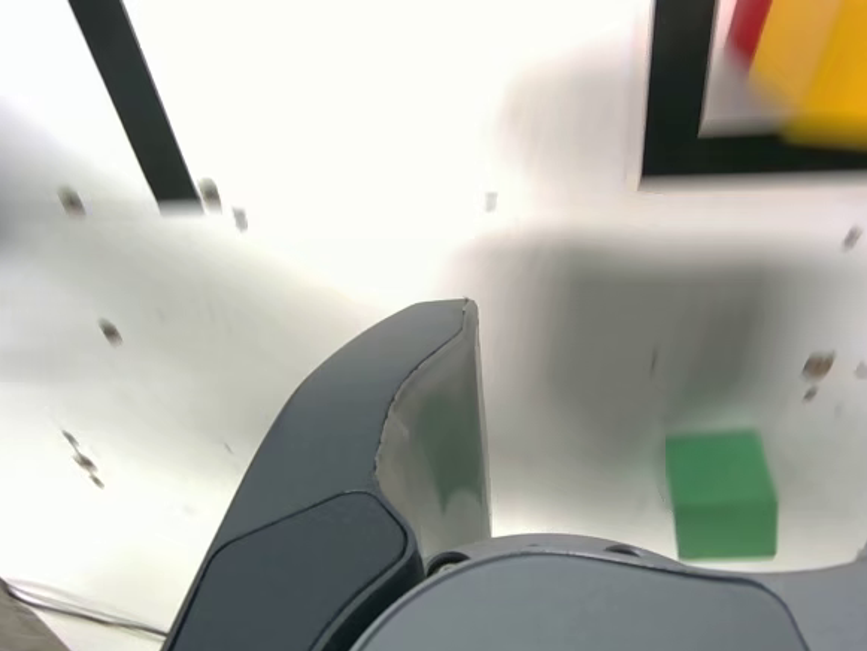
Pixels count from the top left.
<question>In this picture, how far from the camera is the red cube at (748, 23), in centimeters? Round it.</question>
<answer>Roughly 17cm.</answer>
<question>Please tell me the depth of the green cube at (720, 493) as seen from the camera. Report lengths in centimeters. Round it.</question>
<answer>Roughly 24cm.</answer>
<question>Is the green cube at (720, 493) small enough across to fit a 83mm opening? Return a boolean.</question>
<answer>True</answer>
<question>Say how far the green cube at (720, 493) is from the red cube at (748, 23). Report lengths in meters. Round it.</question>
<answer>Roughly 0.17m.</answer>
